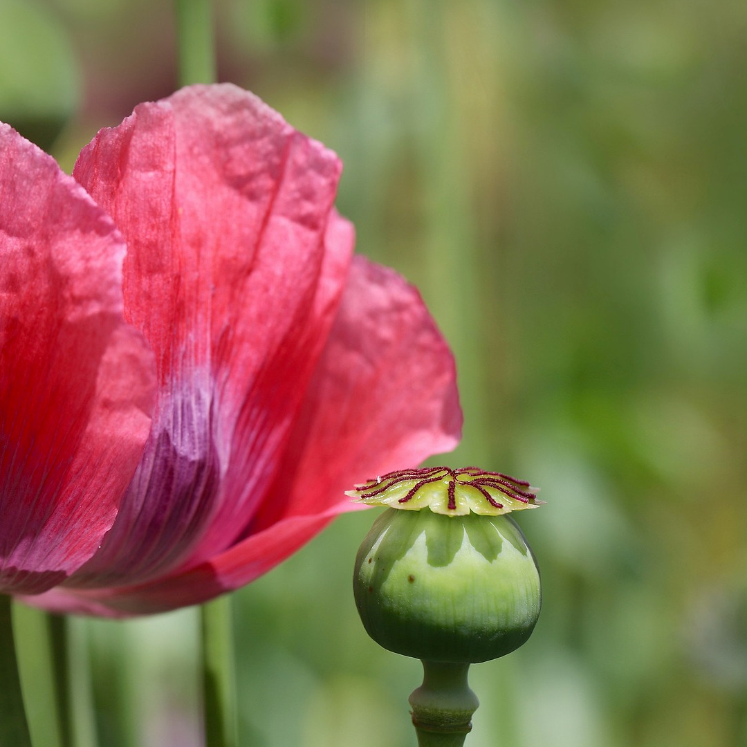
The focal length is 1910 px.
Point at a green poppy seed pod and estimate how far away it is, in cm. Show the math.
Pixel: (447, 586)
Opposite edges: (356, 573), (539, 599)
Span in pixels = √((539 − 356)² + (599 − 573)²) = 185 px
Physical span ≈ 1.9 cm
Distance = focal length × physical span / span in pixels = 1910 × 1.9 / 185 = 19.6 cm
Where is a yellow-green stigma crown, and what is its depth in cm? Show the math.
Pixel: (449, 492)
Opposite edges: (348, 490), (543, 501)
Span in pixels = √((543 − 348)² + (501 − 490)²) = 195 px
Physical span ≈ 2.0 cm
Distance = focal length × physical span / span in pixels = 1910 × 2.0 / 195 = 19.6 cm
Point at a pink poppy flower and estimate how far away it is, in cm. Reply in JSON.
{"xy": [17, 341], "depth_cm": 22.5}
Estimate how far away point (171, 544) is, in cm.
24.0
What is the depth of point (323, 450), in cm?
25.7
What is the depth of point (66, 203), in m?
0.218
